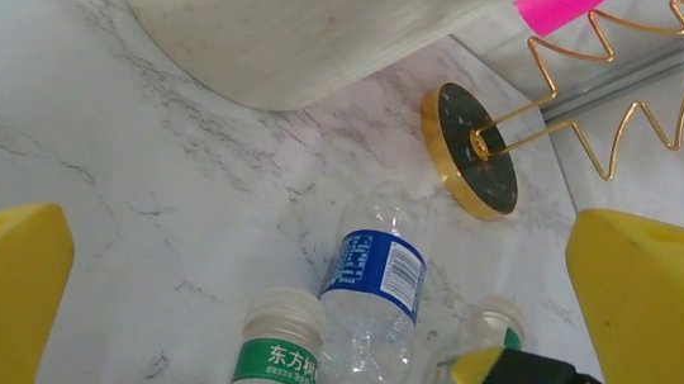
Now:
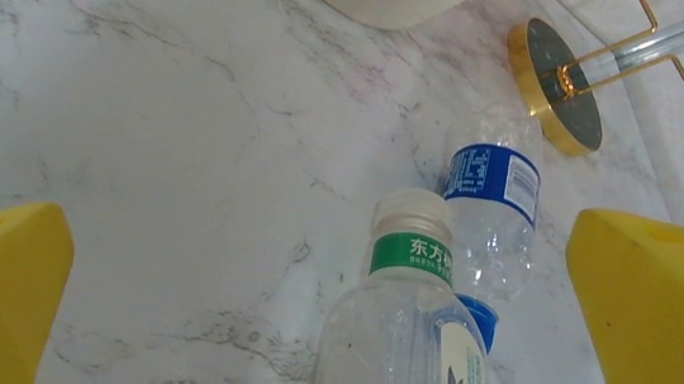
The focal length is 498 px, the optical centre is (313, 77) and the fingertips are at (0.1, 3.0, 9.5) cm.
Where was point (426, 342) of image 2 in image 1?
out of view
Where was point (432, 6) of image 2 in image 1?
[319, 90]
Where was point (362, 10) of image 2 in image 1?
[250, 96]
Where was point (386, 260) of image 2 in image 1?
[244, 371]
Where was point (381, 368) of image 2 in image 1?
out of view
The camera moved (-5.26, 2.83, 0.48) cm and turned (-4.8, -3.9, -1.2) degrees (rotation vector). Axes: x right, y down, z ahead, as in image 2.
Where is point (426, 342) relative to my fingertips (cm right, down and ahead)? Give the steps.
Match in image 1: out of view, so can't triangulate
Depth ~ 19.0 cm
Right of the camera = (x - centre x) * depth / focal length = (426 - 313) * 19.0 / 498 = 4.3 cm
Down from the camera = (y - centre y) * depth / focal length = (342 - 77) * 19.0 / 498 = 10.1 cm
From the fingertips = (right, down, depth) - fingertips = (4.3, 10.1, 19.0) - (0.1, 3.0, 9.5) = (4.2, 7.1, 9.5) cm
Between the fingers? no
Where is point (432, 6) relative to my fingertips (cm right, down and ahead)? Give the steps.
Match in image 1: (319, 90)
Lens distortion: small
With the camera's turn undone = (319, 90) rotated by (4.8, 3.9, 1.2) degrees = (353, 49)
Shift in x = 353 - 432 = -79 px
Pixels from centre = 353 - 313 = 40 px
Depth = (focal length * move right - pixels from centre * move ahead) / shift = (498 * (-5.26) - 40 * 0.48) / (-79) = (-2619.48 - 19.2) / (-79) = -2638.68 / (-79) = 33.4 cm
Right of the camera = (x - centre x) * depth / focal length = (432 - 313) * 33.4 / 498 = 8.0 cm
Down from the camera = (y - centre y) * depth / focal length = (6 - 77) * 33.4 / 498 = -4.8 cm
From the fingertips = (right, down, depth) - fingertips = (8.0, -4.8, 33.4) - (0.1, 3.0, 9.5) = (7.9, -7.8, 23.9) cm
Between the fingers? no
